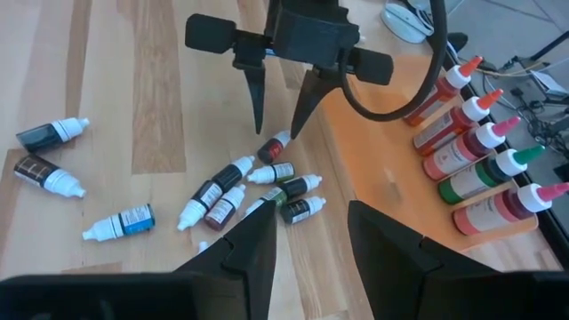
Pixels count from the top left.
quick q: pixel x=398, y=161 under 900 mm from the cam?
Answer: yes
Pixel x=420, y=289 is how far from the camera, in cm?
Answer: 6.0 cm
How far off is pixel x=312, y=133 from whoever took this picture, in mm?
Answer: 352 mm
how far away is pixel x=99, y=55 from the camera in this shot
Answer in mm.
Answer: 298 mm
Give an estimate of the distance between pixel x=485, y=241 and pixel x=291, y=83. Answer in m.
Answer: 0.327 m
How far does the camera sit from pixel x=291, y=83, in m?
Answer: 0.382 m
